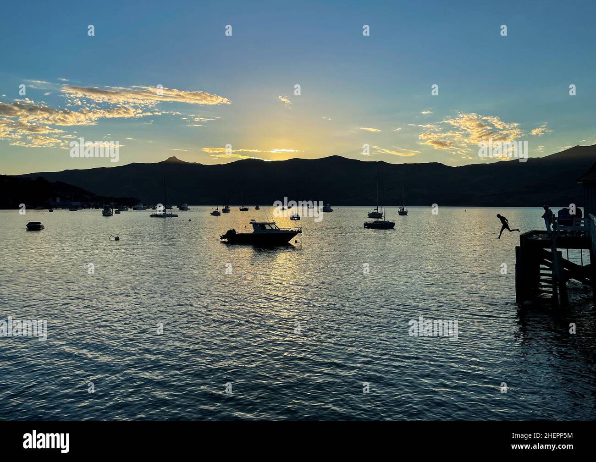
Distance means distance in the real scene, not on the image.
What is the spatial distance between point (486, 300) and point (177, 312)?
24.5 metres

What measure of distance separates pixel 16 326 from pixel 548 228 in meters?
39.1

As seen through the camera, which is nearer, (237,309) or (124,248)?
(237,309)

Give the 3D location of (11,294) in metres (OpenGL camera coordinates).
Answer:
(-25.59, -5.64, -36.75)

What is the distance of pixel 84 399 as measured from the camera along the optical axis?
16.4 m

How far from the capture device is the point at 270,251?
72.0m

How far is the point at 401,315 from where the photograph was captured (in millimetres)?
29438

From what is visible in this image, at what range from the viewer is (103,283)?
42250 millimetres

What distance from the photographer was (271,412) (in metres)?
15.3

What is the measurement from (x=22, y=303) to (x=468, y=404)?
33611mm

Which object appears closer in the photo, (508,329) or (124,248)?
(508,329)

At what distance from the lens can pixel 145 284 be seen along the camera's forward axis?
4159 centimetres

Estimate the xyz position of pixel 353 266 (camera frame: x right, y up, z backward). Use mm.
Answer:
(7427, -4676, -54812)

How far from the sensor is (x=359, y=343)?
23.2m

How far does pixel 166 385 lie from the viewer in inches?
700

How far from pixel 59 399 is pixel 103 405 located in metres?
2.14

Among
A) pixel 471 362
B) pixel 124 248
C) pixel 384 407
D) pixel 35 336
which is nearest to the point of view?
pixel 384 407

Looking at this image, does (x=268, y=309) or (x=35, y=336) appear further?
(x=268, y=309)

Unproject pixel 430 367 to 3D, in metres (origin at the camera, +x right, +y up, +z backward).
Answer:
(6.33, -6.53, -19.61)

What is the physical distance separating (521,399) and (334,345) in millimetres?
9605

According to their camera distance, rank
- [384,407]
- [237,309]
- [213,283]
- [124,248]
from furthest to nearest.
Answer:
[124,248]
[213,283]
[237,309]
[384,407]

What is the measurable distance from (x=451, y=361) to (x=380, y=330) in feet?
19.5

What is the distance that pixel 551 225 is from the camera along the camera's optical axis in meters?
35.0
